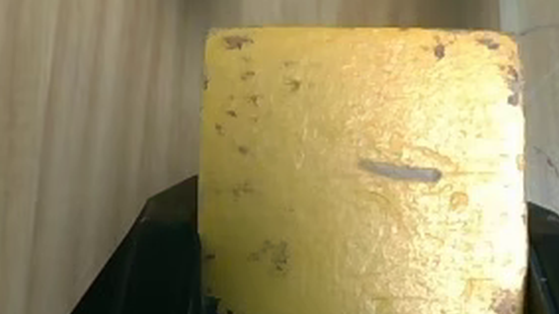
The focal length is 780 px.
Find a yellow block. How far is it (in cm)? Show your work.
Pixel: (362, 204)
Opposite edges: (200, 184), (522, 184)
Size in the image = 522 - 200 = 322 px
Physical size ≈ 4.2 cm
Distance = focal length · physical size / size in the image = 780 · 4.2 / 322 = 10.2 cm
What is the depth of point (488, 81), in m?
0.105
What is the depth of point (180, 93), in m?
0.240
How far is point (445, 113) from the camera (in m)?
0.104
